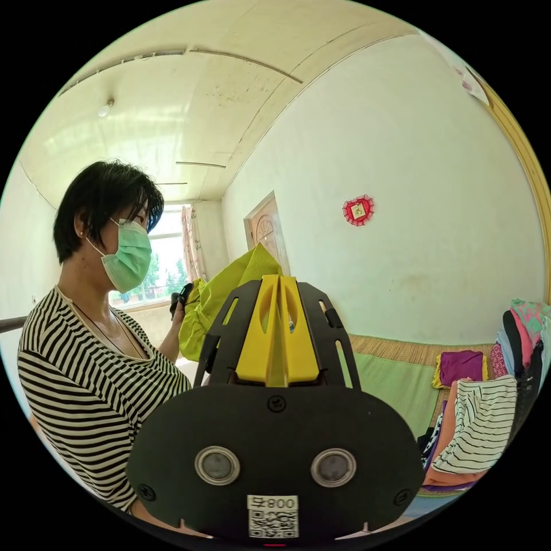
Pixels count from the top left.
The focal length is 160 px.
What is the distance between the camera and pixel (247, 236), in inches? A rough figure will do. 96 inches
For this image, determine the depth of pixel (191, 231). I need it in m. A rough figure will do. 2.77 meters
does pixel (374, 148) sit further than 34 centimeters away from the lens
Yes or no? yes
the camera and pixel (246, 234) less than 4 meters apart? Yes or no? yes
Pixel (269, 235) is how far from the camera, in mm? 2036 millimeters
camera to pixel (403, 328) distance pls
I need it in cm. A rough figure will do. 85 centimeters
